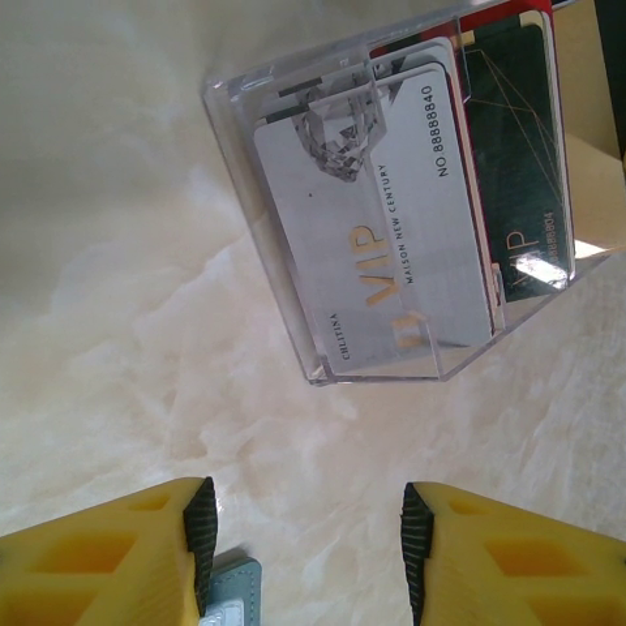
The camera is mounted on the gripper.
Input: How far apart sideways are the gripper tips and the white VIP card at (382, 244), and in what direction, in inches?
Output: 0.8 inches to the right
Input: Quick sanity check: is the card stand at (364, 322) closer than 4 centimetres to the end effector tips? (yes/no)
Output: No
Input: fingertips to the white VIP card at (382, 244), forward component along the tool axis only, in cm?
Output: ~7.7 centimetres
